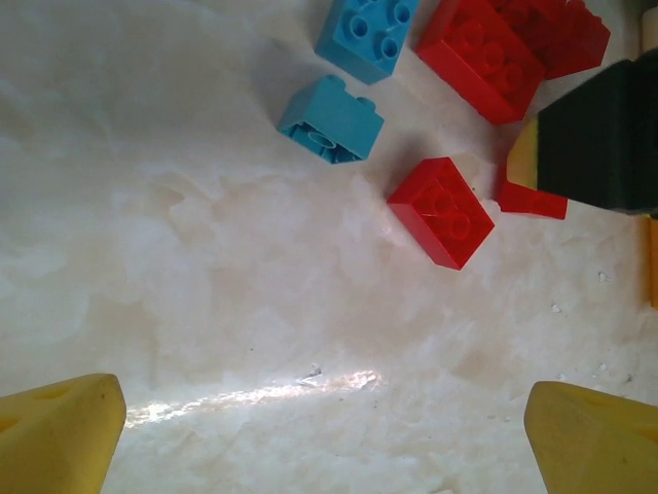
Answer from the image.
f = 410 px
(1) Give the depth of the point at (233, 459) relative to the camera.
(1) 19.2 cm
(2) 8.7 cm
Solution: 1
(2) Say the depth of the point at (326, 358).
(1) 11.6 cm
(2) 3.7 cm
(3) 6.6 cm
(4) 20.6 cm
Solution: 4
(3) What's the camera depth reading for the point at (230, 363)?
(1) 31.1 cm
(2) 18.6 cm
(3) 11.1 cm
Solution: 2
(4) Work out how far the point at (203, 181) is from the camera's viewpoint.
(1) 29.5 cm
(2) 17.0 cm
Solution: 2
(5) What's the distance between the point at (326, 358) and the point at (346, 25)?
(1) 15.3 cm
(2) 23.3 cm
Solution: 1
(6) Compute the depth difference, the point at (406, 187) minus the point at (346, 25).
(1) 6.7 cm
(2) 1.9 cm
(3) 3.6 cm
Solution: 3
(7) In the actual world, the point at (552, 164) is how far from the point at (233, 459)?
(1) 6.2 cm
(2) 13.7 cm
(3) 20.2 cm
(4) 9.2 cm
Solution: 3
